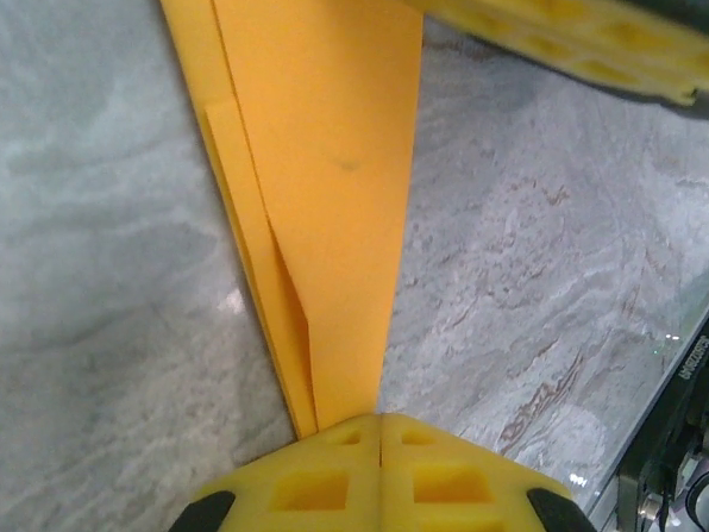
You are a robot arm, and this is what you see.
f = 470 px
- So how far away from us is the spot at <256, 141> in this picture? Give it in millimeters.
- ~66 mm
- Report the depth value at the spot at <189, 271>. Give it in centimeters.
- ~6.4 cm
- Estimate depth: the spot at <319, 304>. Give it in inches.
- ~3.1 in
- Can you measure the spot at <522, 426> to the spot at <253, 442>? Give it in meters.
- ~0.098 m
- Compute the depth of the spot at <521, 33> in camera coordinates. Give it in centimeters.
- ~7.1 cm
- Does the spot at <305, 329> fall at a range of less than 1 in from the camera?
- no
